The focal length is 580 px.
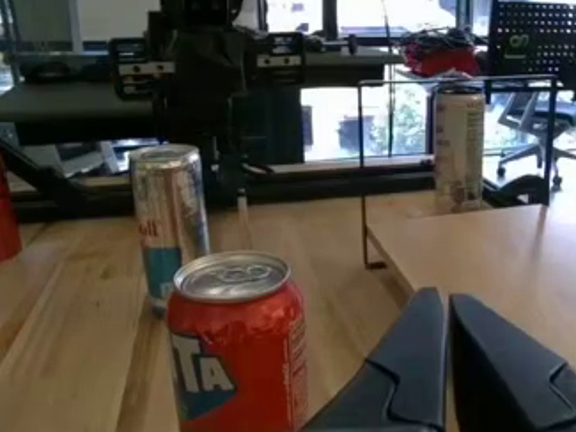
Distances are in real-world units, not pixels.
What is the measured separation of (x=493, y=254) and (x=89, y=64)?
1232mm

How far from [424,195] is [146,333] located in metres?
0.43

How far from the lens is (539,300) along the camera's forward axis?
1.294 feet

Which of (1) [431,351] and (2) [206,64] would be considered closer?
(1) [431,351]

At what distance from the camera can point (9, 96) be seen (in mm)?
1249

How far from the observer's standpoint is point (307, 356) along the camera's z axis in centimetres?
43.2

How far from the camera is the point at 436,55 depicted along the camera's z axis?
261.1 cm

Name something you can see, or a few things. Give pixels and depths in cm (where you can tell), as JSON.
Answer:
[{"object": "silver can", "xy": [456, 147], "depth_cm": 62.0}, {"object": "shelf", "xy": [571, 275], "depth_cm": 42.5}, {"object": "red Fanta can", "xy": [238, 344]}]

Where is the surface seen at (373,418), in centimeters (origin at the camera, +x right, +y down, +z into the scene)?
(0.9, 2.1, 5.9)

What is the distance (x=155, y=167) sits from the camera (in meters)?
0.46

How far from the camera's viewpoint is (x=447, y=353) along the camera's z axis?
0.260ft

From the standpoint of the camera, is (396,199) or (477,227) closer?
(477,227)

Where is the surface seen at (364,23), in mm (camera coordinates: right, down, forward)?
(458, -1141, 3407)

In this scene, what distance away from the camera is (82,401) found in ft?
1.33

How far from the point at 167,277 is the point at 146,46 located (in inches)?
8.55

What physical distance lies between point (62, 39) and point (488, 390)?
260.6 centimetres

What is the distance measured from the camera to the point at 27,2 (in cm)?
239.6

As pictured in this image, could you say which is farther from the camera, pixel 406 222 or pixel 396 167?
pixel 396 167
